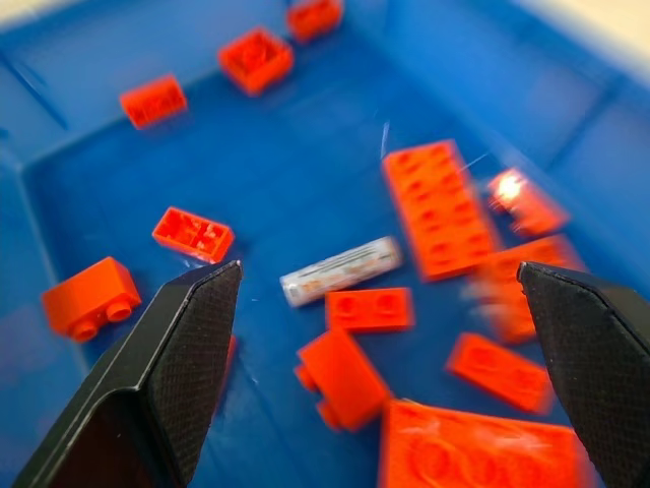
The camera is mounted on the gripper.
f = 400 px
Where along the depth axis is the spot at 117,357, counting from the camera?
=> 0.063 m
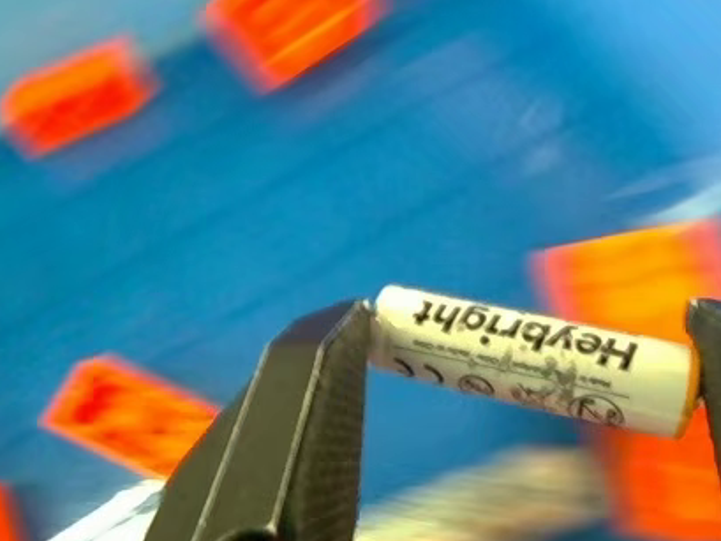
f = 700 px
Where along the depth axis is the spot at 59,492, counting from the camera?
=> 0.157 m
